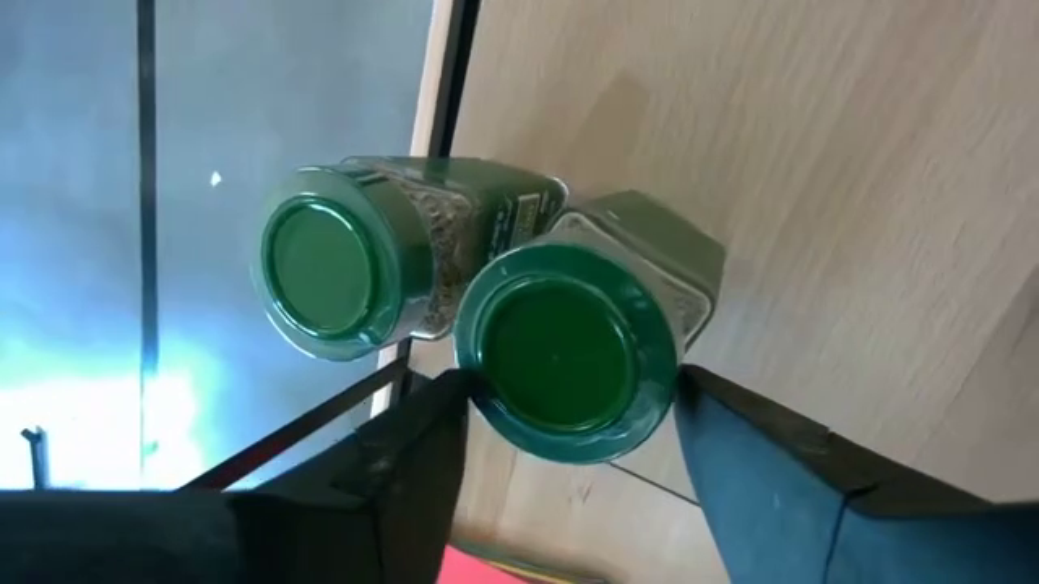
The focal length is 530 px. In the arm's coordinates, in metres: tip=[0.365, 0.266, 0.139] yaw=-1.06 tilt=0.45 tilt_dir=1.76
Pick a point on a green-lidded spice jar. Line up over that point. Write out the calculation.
Green-lidded spice jar: at (586, 310)
Where the gripper would land: (571, 388)
Error right in the image ≈ 0.008 m
Error up in the image ≈ 0.021 m
Image right, in the arm's axes = (cos(yaw), sin(yaw)) = (cos(-1.06), sin(-1.06)) = (0.489, -0.872)
Image up, in the arm's axes = (-sin(yaw), cos(yaw)) = (0.872, 0.489)
Move = error right × image right + error up × image up = 0.008 × (0.489, -0.872) + 0.021 × (0.872, 0.489) = (0.022, 0.003) m
Goal = tip + move = (0.365, 0.266) + (0.022, 0.003) = (0.387, 0.269) m
Distance to move = √(0.022² + 0.003²) = 0.022 m
Lined up to begin with (within 0.02 m)? 0.022 ≥ 0.02, so no
